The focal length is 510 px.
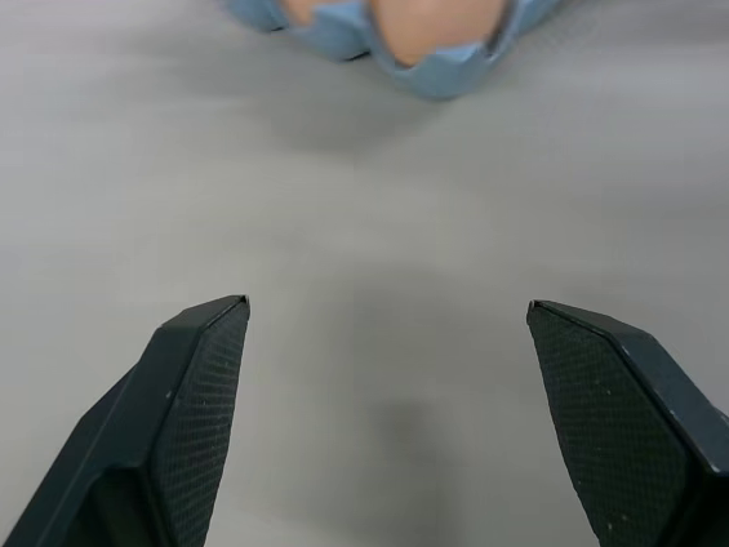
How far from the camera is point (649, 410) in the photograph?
0.065m

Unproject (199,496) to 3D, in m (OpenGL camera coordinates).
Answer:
(-0.023, -0.032, -0.071)

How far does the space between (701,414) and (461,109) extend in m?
0.145

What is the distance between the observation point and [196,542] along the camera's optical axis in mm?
69

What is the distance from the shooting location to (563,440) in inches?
3.41

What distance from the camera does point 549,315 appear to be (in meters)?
0.094

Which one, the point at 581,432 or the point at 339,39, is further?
the point at 339,39

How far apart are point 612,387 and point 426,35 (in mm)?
143

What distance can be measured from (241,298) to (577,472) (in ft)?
0.213

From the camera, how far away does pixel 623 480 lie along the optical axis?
0.069 m

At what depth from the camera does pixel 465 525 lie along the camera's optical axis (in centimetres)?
8.4

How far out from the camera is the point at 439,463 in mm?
93

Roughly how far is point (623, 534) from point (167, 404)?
0.063 metres

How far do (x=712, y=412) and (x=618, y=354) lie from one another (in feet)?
0.042

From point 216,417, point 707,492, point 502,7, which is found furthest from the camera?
point 502,7

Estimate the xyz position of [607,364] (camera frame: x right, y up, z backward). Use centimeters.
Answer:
(3.5, -1.3, -7.4)

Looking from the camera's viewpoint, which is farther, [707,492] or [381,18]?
[381,18]

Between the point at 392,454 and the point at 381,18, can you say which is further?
the point at 381,18

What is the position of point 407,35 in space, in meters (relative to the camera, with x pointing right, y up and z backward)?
(0.015, 0.082, -0.176)

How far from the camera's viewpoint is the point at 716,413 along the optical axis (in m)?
0.063

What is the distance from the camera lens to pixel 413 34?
0.575 feet

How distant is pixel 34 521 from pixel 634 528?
2.87 inches

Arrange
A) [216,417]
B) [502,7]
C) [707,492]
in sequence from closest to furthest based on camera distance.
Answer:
[707,492] < [216,417] < [502,7]
